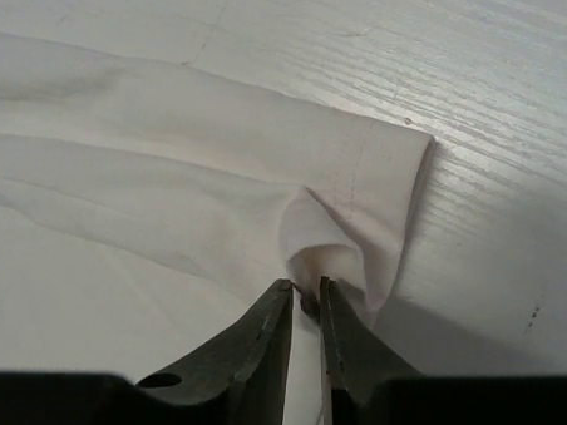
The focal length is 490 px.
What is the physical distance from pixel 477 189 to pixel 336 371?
0.313 feet

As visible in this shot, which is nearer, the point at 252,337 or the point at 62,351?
the point at 252,337

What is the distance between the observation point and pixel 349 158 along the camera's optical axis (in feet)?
0.538

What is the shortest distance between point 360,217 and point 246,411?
10.0 centimetres

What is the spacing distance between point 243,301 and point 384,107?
0.282 feet

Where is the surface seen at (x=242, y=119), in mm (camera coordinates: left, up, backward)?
(14, 33, -181)

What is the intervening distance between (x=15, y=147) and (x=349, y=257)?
0.156m

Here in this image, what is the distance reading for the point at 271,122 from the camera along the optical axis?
177mm

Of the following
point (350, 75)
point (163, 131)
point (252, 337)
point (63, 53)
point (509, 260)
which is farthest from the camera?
point (63, 53)

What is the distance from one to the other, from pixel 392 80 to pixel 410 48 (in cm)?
1.2

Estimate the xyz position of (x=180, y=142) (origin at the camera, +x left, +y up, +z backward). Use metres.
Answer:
(0.039, 0.027, -0.193)

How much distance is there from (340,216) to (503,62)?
0.232 feet

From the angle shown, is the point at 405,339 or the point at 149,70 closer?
the point at 405,339

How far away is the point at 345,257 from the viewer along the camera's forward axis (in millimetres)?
157

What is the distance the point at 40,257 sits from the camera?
0.228 meters

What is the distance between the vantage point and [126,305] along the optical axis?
20.8 cm

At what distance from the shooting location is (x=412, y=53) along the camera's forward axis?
0.161 m

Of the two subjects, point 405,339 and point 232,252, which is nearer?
point 405,339

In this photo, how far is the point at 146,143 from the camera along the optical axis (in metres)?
0.199

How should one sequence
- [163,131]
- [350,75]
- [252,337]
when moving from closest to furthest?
[252,337], [350,75], [163,131]

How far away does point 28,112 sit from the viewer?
22.2 centimetres

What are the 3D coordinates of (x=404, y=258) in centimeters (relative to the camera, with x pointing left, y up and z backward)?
(-4.0, -1.6, -16.1)

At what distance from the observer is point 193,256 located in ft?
0.610
